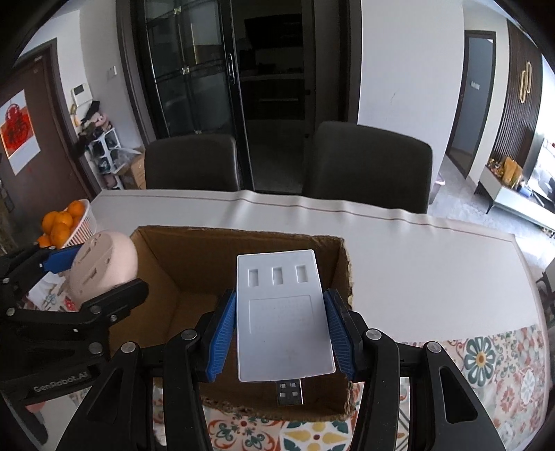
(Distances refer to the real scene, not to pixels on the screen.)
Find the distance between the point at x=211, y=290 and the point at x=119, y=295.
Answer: 8.0 inches
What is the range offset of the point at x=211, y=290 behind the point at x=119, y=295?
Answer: 7.8 inches
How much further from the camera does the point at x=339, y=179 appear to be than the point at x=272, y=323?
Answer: 19.2 inches
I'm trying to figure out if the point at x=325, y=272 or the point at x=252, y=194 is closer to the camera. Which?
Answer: the point at x=325, y=272
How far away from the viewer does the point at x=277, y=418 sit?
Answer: 3.8 inches
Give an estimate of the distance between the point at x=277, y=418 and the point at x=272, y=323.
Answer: 2.6 inches
